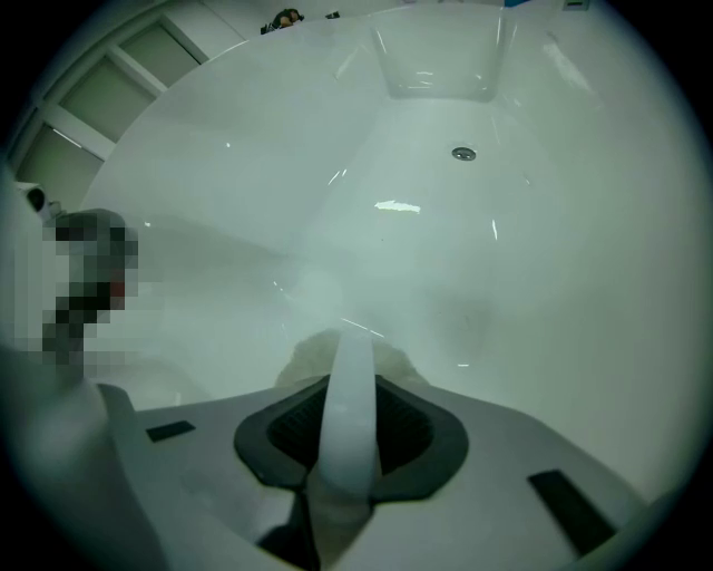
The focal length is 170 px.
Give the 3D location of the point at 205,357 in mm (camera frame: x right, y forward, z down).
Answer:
(-355, 301, 154)

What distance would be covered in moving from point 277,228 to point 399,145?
0.427m

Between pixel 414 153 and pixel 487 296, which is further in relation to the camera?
pixel 414 153

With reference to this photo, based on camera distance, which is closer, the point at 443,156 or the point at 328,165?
the point at 443,156

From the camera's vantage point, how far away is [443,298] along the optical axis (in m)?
0.264

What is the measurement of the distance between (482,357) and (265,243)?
1.644 feet

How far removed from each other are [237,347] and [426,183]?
57.0 centimetres

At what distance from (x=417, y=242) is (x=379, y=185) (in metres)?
0.194

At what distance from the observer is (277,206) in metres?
0.388

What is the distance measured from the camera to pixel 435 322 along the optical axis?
0.257m

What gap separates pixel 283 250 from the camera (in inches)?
15.32

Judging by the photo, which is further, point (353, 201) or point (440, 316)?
point (353, 201)

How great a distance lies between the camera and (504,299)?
0.224 metres

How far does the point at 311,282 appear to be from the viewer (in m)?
0.353

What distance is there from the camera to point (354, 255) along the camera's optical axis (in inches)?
13.52

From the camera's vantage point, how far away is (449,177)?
324mm

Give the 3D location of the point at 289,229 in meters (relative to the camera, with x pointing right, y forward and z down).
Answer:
(-0.174, 0.400, -0.160)

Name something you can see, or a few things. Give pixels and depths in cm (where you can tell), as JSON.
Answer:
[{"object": "small round fitting", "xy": [464, 155], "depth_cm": 32.6}, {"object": "cloth", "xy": [298, 363]}]
